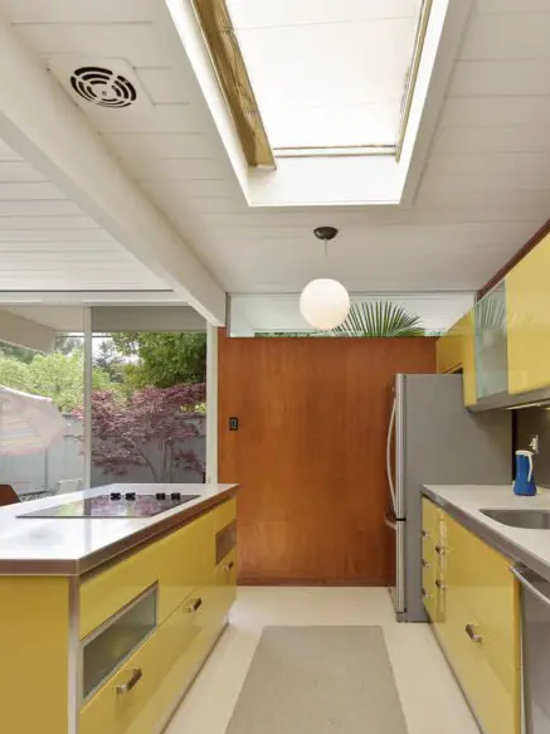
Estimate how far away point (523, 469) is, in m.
3.295
